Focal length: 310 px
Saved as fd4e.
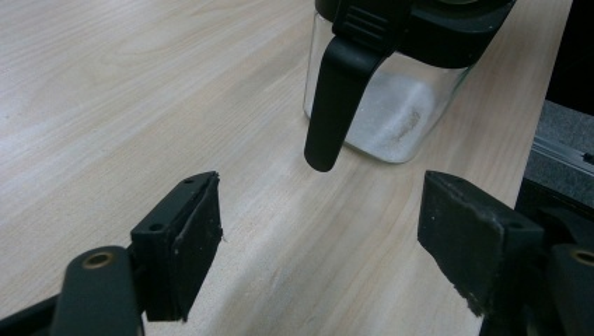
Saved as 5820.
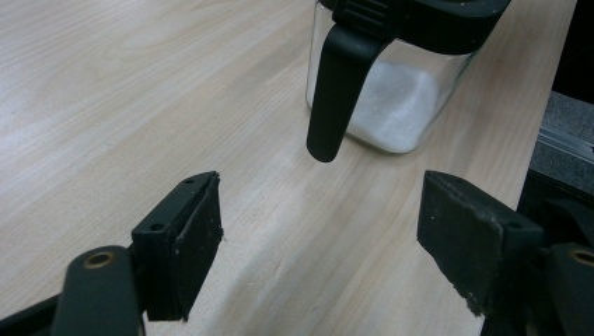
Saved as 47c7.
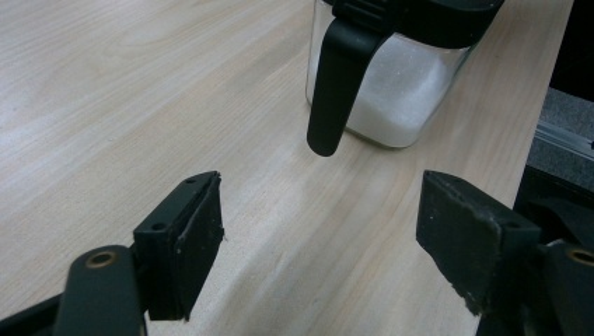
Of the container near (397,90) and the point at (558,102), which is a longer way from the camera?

The point at (558,102)

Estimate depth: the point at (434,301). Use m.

Approx. 0.130 metres

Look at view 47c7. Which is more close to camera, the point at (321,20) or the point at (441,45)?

The point at (441,45)

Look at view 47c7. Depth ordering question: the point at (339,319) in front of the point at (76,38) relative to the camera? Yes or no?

Yes

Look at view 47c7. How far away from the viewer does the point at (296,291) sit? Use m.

Approx. 0.128 metres

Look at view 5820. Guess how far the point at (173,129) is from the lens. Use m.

Approx. 0.172 metres

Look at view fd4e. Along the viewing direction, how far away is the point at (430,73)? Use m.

Approx. 0.125 metres

